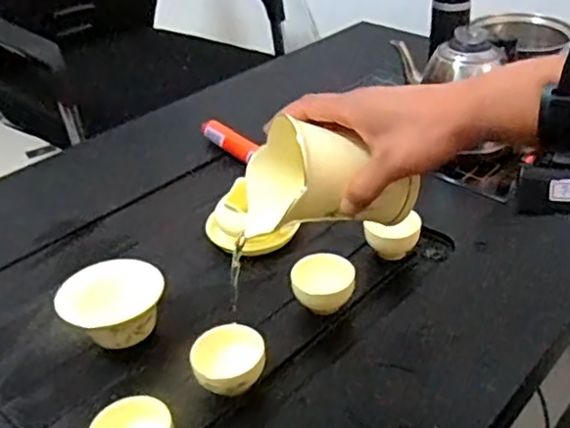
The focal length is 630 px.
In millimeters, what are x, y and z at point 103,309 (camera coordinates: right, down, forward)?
(-153, 81, 560)

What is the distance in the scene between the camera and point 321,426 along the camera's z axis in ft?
1.683

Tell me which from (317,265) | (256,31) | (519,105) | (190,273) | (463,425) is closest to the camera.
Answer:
(519,105)

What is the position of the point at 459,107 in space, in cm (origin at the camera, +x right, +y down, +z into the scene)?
(11.3, -6.9, 40.2)

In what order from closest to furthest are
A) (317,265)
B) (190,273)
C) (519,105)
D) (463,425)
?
(519,105), (463,425), (317,265), (190,273)

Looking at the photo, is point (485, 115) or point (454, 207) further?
point (454, 207)

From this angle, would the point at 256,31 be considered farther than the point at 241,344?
Yes

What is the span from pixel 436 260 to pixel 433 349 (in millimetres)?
128

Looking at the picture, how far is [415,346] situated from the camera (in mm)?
575

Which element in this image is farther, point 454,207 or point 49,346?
point 454,207

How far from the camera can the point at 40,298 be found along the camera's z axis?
26.50 inches

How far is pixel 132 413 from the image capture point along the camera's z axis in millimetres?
488

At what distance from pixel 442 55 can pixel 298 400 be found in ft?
1.564

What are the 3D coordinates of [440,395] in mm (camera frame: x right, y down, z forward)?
(134, 156, 532)

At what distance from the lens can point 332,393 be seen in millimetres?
539

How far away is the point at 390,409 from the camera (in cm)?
52.4

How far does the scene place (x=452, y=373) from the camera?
1.805ft

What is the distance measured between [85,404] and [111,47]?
3.920 feet

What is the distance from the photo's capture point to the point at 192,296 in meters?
0.649

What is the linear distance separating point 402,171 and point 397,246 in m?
0.246

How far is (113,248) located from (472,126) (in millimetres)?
476

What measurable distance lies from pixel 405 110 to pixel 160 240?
1.360 ft

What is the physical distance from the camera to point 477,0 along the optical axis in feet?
4.610
